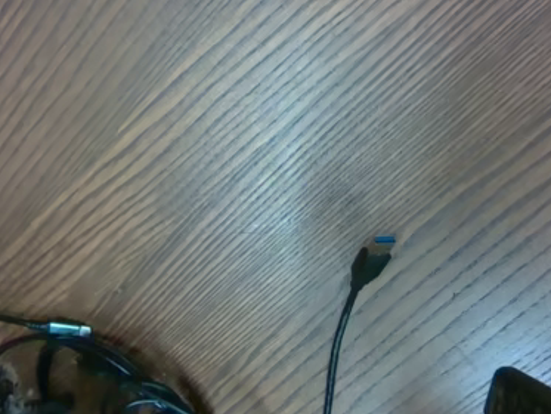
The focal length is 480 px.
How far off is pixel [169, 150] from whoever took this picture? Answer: 12.1 inches
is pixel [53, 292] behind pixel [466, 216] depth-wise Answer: Yep
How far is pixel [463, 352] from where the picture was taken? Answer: 11.6 inches
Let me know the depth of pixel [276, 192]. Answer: 11.8 inches
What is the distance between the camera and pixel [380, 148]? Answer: 11.3 inches
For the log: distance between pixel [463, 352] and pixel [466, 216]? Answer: 3.3 inches
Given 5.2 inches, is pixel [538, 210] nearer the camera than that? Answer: Nope
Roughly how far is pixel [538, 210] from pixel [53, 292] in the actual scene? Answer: 12.6 inches
